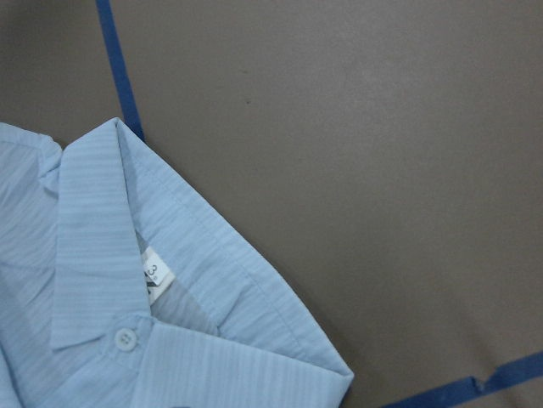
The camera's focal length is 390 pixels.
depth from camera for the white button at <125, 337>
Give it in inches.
8.5 inches
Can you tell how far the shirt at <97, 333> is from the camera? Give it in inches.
8.6 inches
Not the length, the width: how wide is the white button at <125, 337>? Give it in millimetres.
13 millimetres
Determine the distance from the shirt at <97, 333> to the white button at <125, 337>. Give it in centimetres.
1.8 centimetres
